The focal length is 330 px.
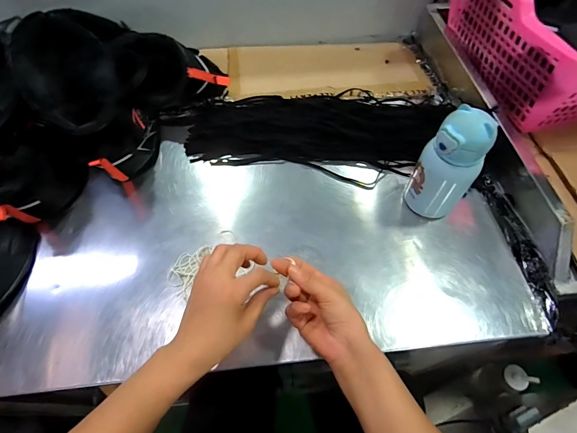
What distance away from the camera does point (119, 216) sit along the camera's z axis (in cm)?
57.4

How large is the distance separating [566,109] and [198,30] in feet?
2.59

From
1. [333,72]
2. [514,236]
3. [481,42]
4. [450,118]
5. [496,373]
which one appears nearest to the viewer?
[450,118]

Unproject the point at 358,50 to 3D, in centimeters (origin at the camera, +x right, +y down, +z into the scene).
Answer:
(16.8, -39.7, 79.1)

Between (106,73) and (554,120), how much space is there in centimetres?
74.5

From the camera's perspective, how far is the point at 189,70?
23.32 inches

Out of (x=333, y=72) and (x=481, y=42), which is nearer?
(x=481, y=42)

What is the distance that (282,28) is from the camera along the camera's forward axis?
2.880 ft

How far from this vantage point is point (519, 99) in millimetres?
568

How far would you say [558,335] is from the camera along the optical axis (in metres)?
1.13

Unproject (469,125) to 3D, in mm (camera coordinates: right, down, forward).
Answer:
(226, -113, 412)

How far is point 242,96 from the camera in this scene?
27.86 inches

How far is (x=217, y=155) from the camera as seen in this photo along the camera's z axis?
2.049 feet

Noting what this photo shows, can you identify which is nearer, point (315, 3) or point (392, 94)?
point (392, 94)

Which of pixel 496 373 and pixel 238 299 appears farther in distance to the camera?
pixel 496 373

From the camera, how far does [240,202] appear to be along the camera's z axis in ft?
1.86

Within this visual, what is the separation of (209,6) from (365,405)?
0.87 m

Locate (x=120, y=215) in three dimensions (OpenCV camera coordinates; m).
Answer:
(-0.291, -0.001, 0.574)

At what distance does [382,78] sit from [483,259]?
0.43 metres

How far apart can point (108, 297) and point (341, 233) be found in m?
0.37

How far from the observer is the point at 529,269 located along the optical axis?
19.75 inches

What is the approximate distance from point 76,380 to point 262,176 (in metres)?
0.40

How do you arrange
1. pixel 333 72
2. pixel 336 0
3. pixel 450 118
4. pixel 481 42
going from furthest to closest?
pixel 336 0, pixel 333 72, pixel 481 42, pixel 450 118
